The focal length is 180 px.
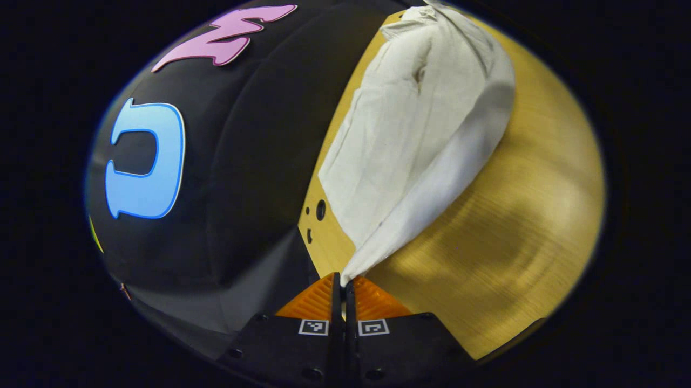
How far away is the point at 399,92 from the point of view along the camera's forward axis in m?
0.21

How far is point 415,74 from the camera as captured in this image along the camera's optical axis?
0.18m

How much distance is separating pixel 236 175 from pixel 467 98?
1.461ft

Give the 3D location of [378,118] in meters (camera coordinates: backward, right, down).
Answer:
(-0.258, 0.056, -0.149)

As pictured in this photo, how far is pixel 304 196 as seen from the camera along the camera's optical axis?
1.727 feet

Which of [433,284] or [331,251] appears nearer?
[433,284]

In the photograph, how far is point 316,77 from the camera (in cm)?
33.3

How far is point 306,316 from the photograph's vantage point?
0.07 m

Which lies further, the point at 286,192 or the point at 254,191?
the point at 286,192

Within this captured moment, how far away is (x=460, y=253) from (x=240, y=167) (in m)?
0.43

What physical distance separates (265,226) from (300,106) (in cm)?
38.7

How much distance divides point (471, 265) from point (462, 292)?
1.28 inches

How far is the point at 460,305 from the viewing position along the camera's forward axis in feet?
0.35

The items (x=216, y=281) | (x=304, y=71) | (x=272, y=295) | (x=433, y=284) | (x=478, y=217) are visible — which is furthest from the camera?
(x=272, y=295)

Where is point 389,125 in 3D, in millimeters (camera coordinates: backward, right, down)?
(-235, 67, -123)

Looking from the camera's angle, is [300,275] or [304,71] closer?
[304,71]

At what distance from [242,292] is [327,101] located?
0.71 m

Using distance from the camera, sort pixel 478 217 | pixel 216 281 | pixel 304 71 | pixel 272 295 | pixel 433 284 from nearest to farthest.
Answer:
pixel 478 217
pixel 433 284
pixel 304 71
pixel 216 281
pixel 272 295

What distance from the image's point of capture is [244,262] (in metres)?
0.44

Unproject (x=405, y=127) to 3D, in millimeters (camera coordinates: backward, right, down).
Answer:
(-208, 82, -107)

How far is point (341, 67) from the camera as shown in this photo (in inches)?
13.93

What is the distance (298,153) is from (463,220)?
0.41 meters

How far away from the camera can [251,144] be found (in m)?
0.33
